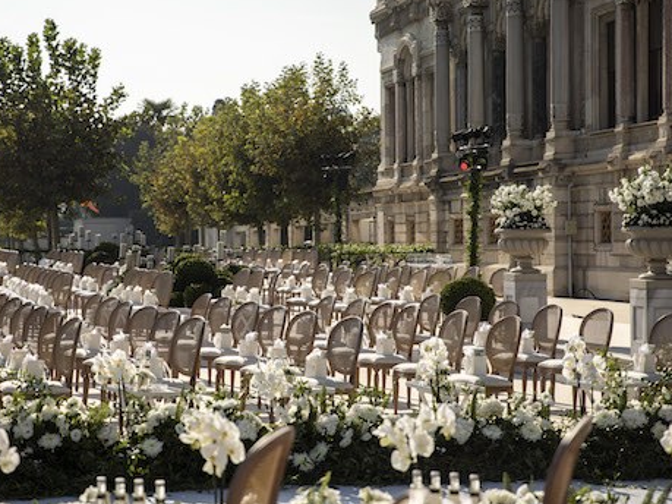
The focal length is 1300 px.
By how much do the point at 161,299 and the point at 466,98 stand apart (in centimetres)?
2301

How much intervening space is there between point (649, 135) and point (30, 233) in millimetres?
37355

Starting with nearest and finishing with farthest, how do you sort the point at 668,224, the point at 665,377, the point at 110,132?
the point at 665,377, the point at 668,224, the point at 110,132

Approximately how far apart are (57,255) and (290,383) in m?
31.9

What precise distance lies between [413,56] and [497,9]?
24.0ft

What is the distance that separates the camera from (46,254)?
4775 cm

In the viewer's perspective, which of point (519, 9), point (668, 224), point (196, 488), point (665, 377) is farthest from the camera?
point (519, 9)

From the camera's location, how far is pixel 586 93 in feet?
120

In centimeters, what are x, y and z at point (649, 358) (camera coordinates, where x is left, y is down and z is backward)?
(-303, 103, -1271)

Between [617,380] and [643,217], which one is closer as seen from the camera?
[617,380]

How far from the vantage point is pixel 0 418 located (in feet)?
34.1

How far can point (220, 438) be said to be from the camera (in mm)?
6116

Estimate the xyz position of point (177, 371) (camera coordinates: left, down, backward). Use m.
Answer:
(1.66, 1.25, -13.61)

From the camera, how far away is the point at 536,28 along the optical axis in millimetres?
40398

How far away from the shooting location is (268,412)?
12.6 meters

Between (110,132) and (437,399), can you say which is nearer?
(437,399)

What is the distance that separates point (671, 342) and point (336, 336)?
3.40 m

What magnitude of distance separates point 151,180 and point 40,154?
27613 millimetres

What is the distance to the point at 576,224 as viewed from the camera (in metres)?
35.3

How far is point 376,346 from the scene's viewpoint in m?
15.5

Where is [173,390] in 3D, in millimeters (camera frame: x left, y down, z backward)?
(1561, 1329, -12491)

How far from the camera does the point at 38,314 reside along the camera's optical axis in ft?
51.0

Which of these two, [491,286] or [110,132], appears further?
[110,132]
